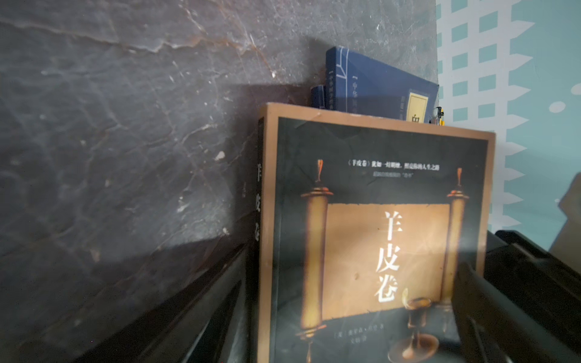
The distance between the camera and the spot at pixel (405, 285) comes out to 11.4 cm.
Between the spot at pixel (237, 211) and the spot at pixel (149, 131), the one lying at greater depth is the spot at pixel (237, 211).
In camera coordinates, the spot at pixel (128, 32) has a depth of 7.7 cm.
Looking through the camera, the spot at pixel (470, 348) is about 7.7 cm away.
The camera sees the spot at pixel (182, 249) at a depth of 9.1 cm.
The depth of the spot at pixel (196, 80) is 9.5 cm.
